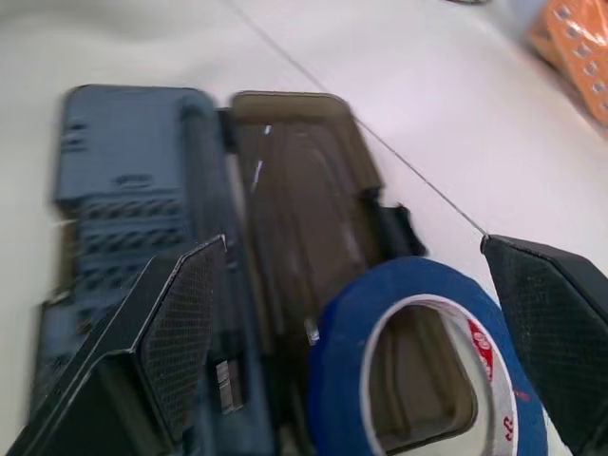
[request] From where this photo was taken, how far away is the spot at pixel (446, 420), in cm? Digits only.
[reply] 17.0
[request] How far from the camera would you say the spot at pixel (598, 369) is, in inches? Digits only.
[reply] 2.4
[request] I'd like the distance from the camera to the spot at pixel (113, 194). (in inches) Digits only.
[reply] 6.8
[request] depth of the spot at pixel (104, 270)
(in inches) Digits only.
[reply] 6.0
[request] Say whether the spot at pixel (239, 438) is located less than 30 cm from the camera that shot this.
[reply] Yep.
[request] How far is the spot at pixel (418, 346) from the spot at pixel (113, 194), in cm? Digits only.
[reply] 16.3
